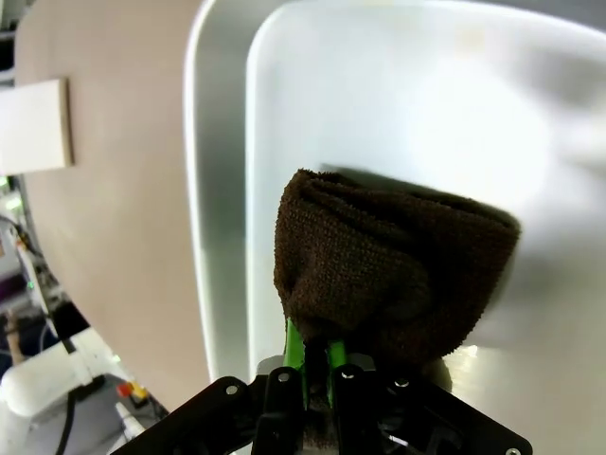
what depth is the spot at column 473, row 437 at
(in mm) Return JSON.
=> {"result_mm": 69}
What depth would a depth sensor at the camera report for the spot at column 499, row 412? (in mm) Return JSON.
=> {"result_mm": 125}
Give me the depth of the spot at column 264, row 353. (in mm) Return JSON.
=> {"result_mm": 207}
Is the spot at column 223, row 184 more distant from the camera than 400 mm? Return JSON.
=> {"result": false}
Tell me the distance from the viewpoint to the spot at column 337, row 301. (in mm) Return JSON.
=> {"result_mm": 118}
